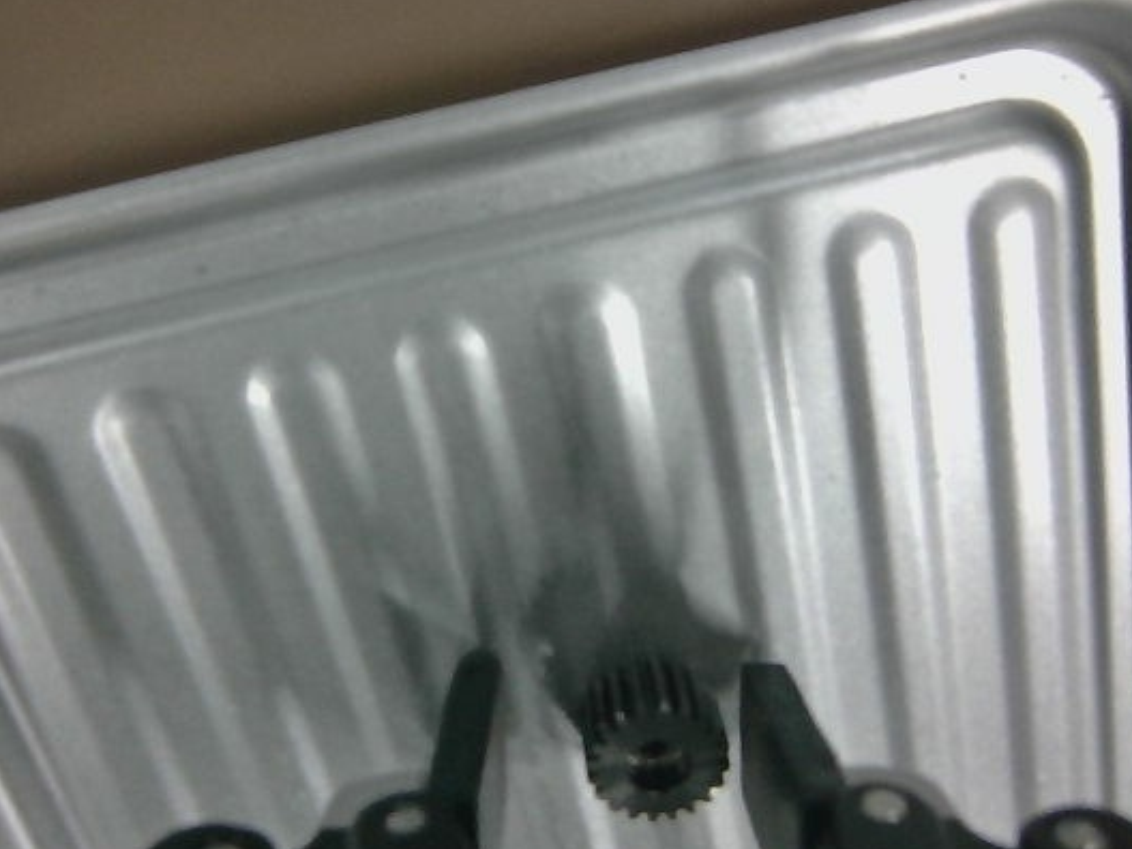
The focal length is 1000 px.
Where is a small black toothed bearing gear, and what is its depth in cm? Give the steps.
Position in the image: (652, 727)
Edge pixels: (641, 656), (666, 815)
Size in pixels = sqrt((666 - 641)^2 + (815 - 656)^2) = 161 px
Actual size: about 2.4 cm
Distance = focal length * actual size / size in pixels = 1000 * 2.4 / 161 = 14.9 cm
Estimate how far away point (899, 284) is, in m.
0.141
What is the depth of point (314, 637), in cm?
14.8
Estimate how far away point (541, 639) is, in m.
0.152
